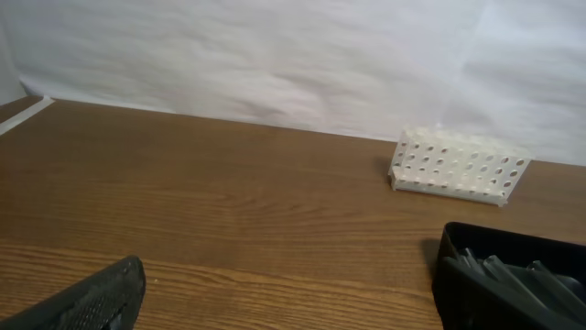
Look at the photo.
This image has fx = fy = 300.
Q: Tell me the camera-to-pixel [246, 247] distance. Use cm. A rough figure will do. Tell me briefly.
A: Roughly 34 cm.
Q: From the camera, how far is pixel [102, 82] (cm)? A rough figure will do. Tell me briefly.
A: Estimated at 63 cm.
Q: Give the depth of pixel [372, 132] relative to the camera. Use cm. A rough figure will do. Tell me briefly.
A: Somewhere near 64 cm.
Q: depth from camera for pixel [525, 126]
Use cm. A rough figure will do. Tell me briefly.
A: It's about 61 cm away.
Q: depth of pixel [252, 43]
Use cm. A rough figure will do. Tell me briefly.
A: Roughly 57 cm.
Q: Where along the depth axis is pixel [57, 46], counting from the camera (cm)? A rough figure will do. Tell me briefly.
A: I'd say 60 cm.
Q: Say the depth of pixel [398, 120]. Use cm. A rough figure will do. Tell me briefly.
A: Roughly 62 cm.
